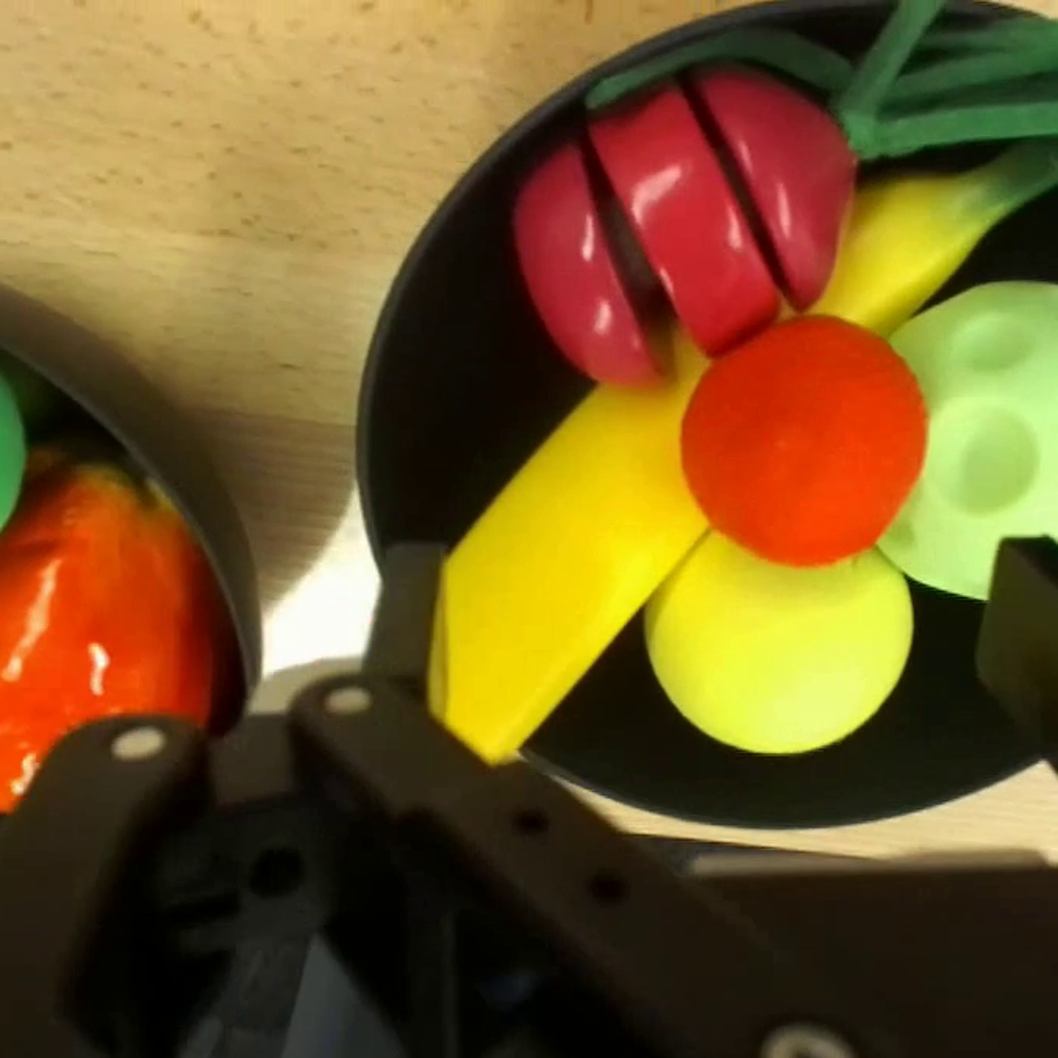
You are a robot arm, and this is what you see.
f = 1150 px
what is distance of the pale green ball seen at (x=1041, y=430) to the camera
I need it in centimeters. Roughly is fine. approx. 22 centimeters
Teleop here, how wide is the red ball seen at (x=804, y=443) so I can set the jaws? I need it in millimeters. approx. 44 millimeters
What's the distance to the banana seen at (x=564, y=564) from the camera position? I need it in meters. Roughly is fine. approx. 0.23 meters
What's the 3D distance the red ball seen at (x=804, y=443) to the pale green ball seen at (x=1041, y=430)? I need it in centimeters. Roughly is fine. approx. 5 centimeters
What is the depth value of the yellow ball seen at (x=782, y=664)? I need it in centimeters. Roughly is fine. approx. 25 centimeters
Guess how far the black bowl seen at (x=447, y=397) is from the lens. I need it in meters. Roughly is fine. approx. 0.24 meters
